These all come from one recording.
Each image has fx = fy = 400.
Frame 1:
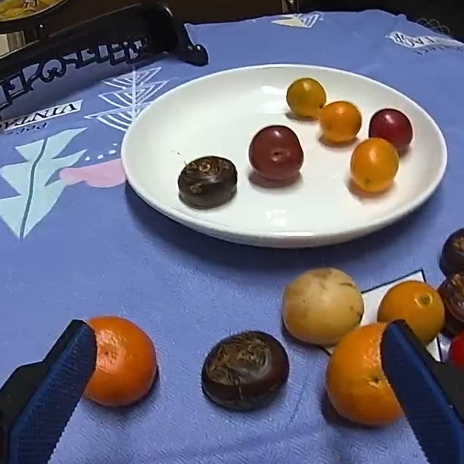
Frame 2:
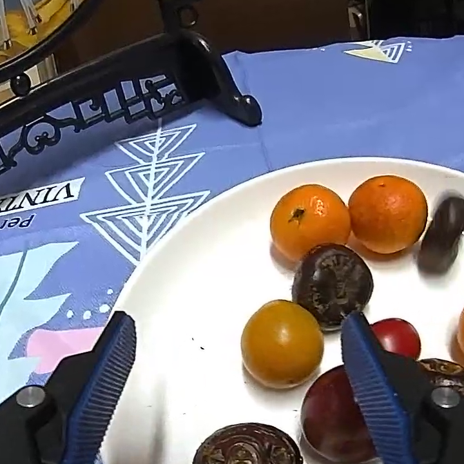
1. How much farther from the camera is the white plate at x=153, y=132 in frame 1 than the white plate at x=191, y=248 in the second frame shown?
4.4 inches
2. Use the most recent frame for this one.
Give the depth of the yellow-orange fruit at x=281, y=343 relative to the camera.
6.0 inches
